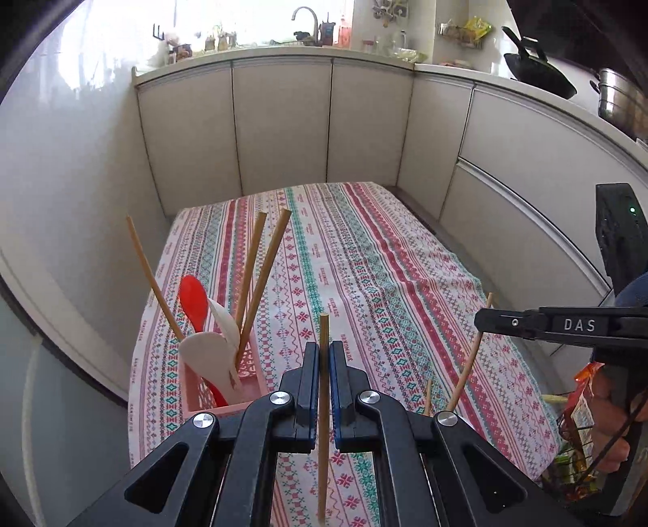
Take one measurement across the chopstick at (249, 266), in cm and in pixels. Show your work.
Real size ~ 9.9 cm
Opposite edges: (236, 324), (262, 211)
Apparent size = sqrt((262 - 236)**2 + (324 - 211)**2) = 116 px
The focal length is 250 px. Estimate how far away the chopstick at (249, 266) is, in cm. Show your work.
Depth = focal length * real size / apparent size = 250 * 9.9 / 116 = 21.3 cm
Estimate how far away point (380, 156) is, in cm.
111.5
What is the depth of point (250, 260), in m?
0.20
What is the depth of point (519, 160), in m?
0.53
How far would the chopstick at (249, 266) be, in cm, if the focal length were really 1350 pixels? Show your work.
Depth = focal length * real size / apparent size = 1350 * 9.9 / 116 = 115.2 cm
